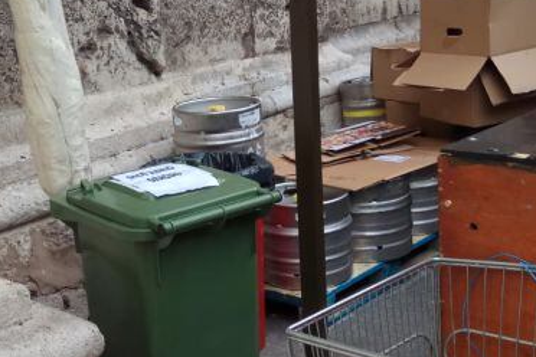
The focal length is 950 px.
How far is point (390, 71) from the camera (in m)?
5.31
